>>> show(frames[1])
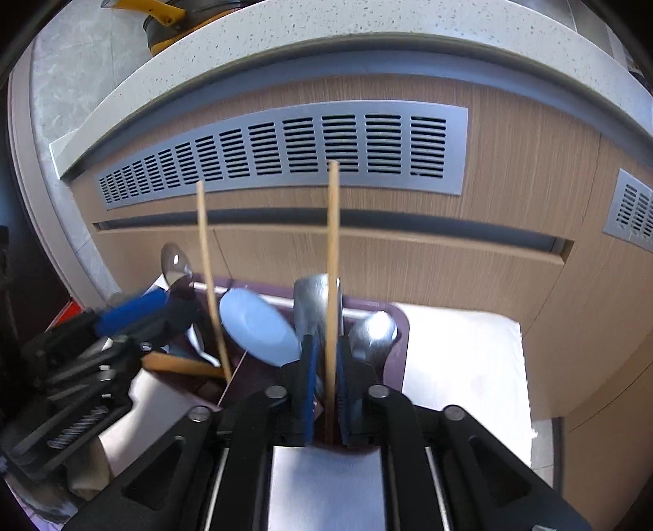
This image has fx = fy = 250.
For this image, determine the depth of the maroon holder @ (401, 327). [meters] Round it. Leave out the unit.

0.14

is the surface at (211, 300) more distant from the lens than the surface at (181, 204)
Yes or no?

No.

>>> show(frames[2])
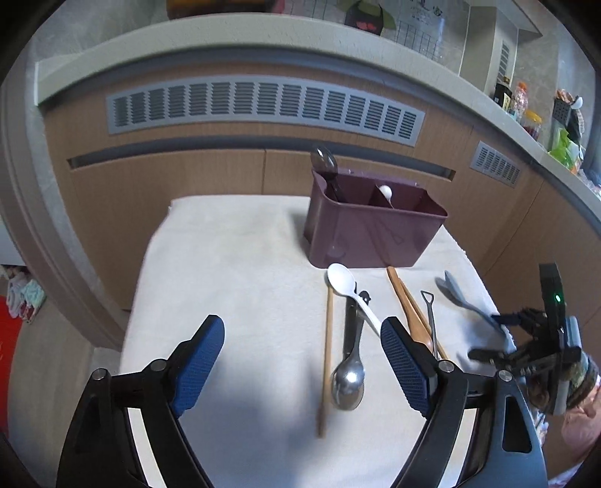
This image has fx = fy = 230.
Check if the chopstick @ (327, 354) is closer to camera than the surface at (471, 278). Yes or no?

Yes.

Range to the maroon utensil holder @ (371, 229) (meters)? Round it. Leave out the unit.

0.27

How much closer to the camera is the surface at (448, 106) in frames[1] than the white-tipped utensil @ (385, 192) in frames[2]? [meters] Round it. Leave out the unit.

0.15

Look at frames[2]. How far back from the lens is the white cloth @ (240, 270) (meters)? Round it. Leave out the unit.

0.29

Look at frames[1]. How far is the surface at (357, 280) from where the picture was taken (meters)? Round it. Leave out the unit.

0.30

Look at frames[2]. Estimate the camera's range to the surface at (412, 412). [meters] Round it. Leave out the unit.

0.18

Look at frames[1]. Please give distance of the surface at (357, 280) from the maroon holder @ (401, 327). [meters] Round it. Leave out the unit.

0.16

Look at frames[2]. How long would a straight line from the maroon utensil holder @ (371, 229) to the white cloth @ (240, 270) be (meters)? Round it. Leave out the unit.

0.17

